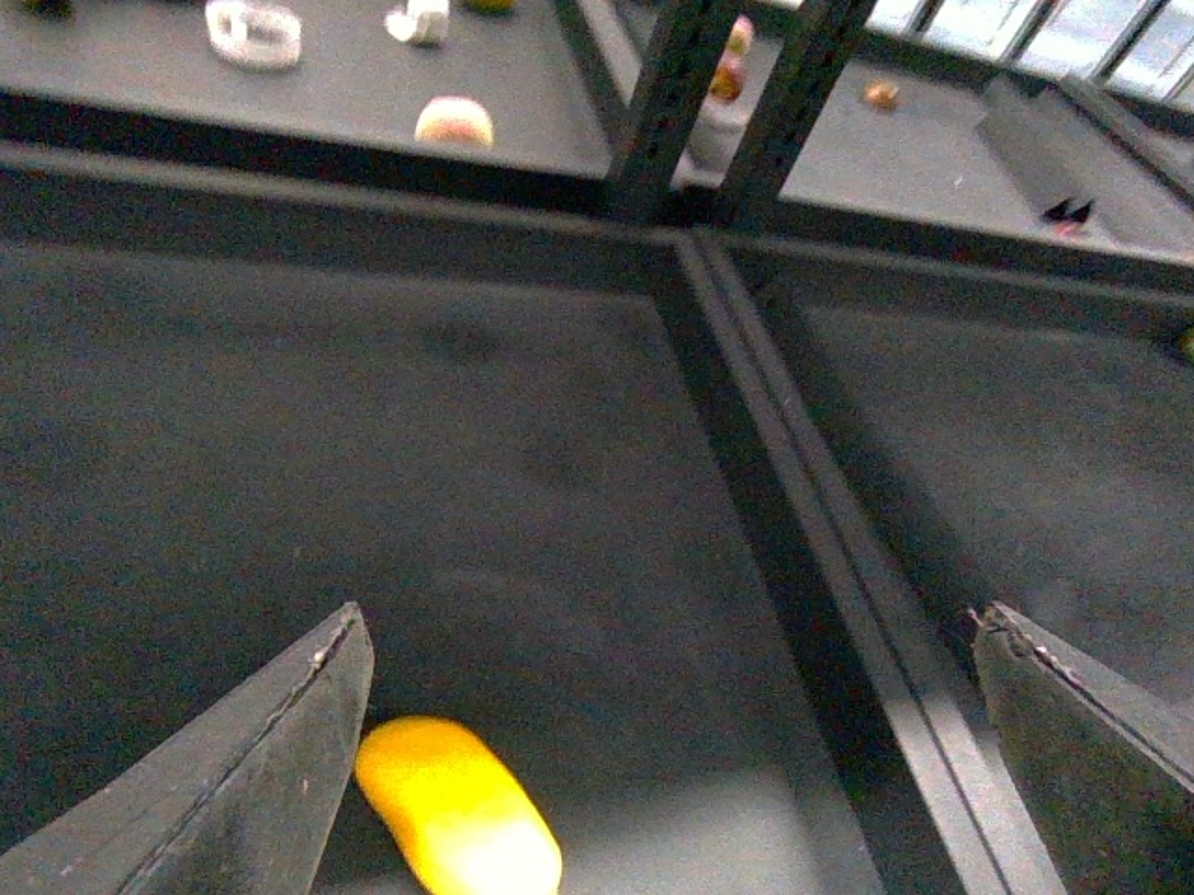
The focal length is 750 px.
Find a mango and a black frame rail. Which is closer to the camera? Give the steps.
Mango: pixel (456, 806), depth ~ 35.0 cm
Black frame rail: pixel (782, 502), depth ~ 54.2 cm
Depths: 35.0 < 54.2
Closer to the camera: mango
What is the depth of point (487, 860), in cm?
33.8
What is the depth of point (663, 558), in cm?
54.3
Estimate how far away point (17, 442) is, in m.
0.46
